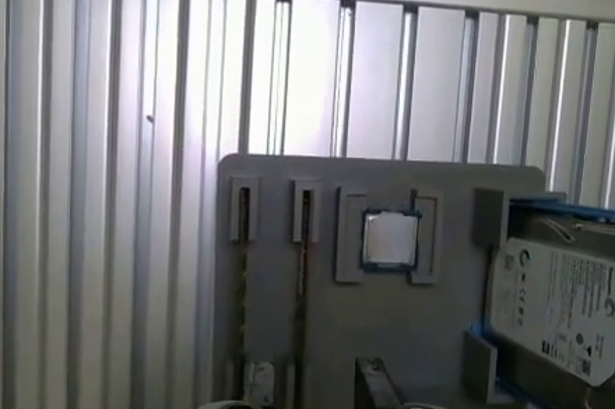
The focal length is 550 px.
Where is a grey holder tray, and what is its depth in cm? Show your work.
Position in the image: (443, 344)
Endpoints: (215, 284), (483, 295)
Span in pixels = sqrt((483 - 215)**2 + (295 - 284)**2) = 268 px
True span ~ 17.1 cm
Distance = focal length * true span / span in pixels = 550 * 17.1 / 268 = 35.1 cm
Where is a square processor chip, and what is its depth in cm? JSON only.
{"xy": [390, 239], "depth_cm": 33.3}
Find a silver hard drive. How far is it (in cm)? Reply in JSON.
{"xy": [569, 316], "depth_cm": 26.7}
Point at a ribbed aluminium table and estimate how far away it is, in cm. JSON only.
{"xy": [39, 232], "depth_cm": 33.7}
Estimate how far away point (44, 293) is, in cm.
34.1
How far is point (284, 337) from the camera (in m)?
0.345
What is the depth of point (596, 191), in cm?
36.0
